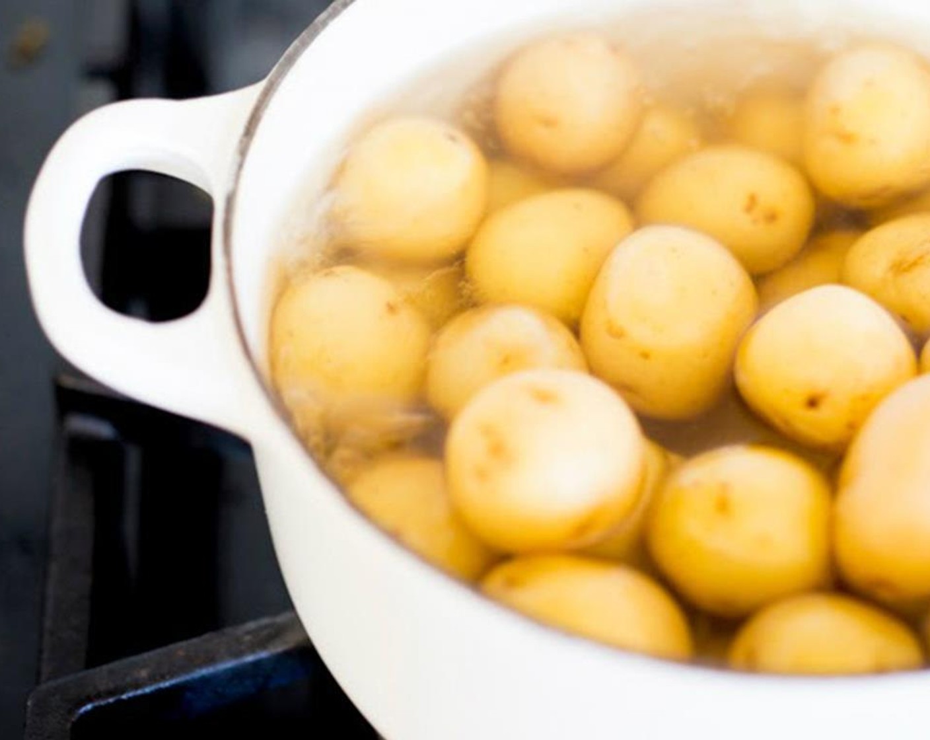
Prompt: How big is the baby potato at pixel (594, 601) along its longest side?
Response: 4.4 cm

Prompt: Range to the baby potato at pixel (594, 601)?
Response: 40.7 cm

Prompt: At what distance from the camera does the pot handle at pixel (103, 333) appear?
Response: 42.1 cm

